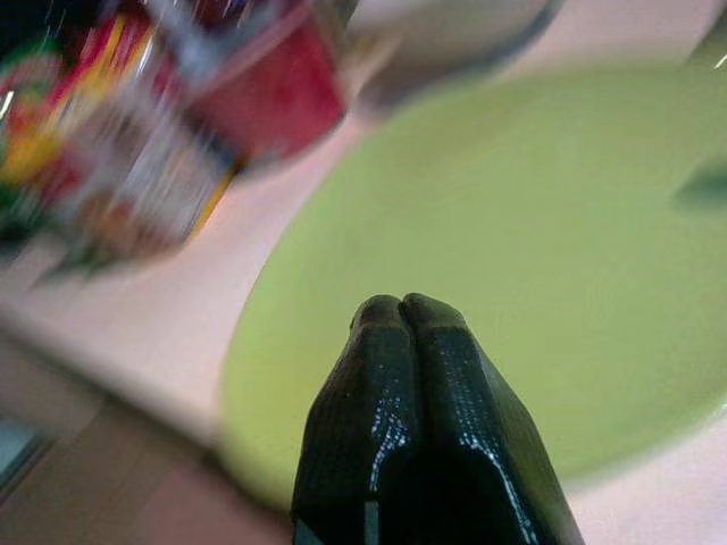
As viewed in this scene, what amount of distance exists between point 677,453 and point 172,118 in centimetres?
38.6

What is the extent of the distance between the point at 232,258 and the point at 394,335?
25.5 cm

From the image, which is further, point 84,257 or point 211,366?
point 84,257

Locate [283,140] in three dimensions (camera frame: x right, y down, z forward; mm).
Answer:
(-64, -106, 364)

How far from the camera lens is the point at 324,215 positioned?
0.844 feet

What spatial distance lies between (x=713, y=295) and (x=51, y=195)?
39.4 cm

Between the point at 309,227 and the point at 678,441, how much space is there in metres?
0.191

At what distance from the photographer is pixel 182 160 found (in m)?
0.372

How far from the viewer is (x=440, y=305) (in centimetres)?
9.2

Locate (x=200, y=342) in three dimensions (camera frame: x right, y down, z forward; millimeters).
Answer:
(-90, 39, 253)

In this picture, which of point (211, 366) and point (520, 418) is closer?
point (520, 418)

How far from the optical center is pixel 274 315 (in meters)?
0.212

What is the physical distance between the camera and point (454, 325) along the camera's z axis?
0.264 feet

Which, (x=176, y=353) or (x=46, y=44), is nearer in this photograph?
(x=176, y=353)

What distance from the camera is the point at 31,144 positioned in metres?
0.309

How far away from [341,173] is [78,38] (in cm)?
29.3

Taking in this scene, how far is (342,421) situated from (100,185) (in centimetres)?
33.1

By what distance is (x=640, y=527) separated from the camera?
0.101m

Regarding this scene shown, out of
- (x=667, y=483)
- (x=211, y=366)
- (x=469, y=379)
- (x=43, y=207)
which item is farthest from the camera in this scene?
(x=43, y=207)

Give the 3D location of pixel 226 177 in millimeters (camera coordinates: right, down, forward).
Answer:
(-123, -86, 410)

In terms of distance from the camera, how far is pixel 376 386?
2.52 inches

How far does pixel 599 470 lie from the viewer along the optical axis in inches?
4.36

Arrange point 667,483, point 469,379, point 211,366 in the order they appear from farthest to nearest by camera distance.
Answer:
point 211,366 → point 667,483 → point 469,379
